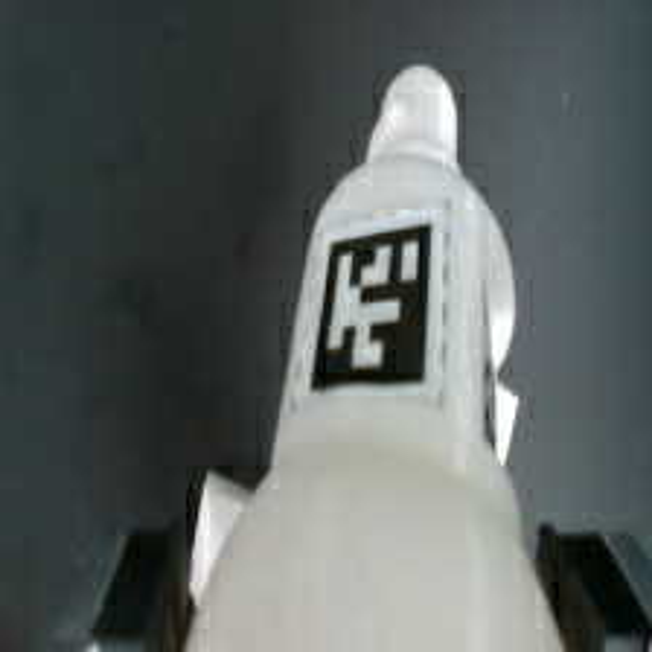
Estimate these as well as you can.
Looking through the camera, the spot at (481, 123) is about 7.5 in away.
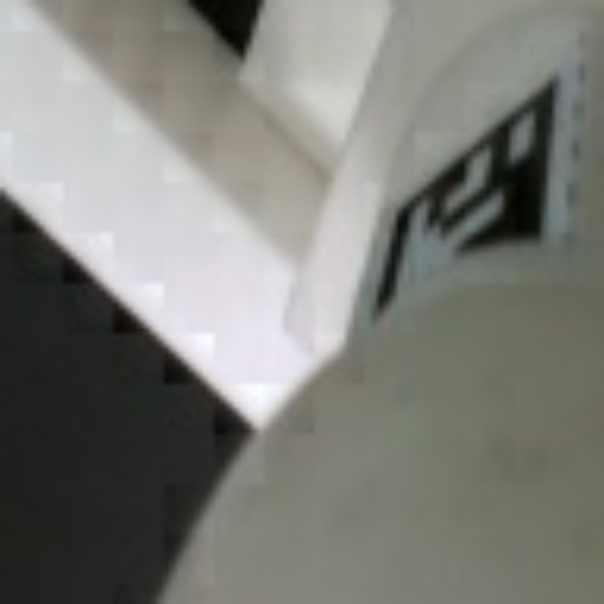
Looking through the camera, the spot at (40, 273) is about 8.4 in away.
